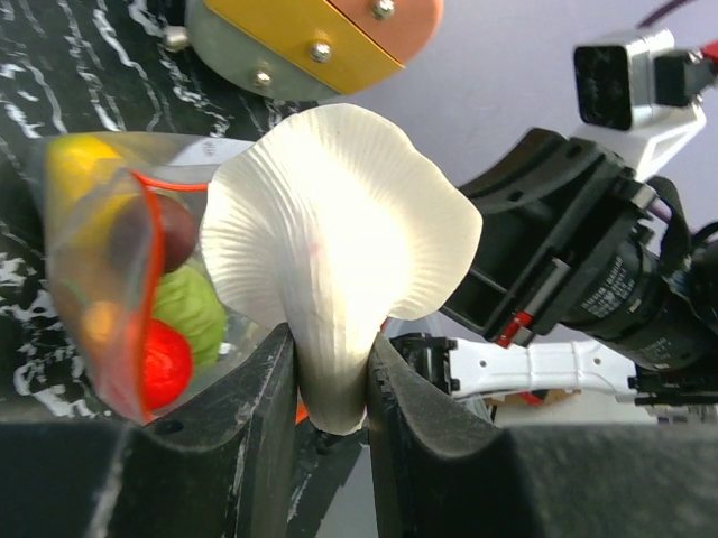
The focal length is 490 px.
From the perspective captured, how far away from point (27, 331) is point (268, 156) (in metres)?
0.298

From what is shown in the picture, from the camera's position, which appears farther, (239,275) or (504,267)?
(504,267)

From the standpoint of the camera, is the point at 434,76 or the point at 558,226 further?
the point at 434,76

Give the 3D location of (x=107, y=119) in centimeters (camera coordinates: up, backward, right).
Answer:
(13.1, -41.4, -22.1)

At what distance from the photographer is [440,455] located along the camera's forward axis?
4.2 centimetres

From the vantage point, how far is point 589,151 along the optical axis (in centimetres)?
21.4

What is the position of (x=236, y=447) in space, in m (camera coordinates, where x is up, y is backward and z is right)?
(-0.024, -0.064, -0.017)

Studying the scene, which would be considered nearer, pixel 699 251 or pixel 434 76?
pixel 699 251

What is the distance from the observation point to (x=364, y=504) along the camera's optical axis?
62.7cm

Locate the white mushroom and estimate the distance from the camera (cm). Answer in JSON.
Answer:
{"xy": [340, 224], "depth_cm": 12.9}

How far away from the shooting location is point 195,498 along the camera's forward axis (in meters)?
0.051

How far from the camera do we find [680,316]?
0.254m

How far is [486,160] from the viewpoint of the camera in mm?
715

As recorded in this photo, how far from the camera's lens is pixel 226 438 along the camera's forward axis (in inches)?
2.46

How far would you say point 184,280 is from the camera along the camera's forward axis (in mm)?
344

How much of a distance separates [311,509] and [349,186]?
505 mm

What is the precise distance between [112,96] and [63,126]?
6.0cm

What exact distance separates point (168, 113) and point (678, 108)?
16.70 inches
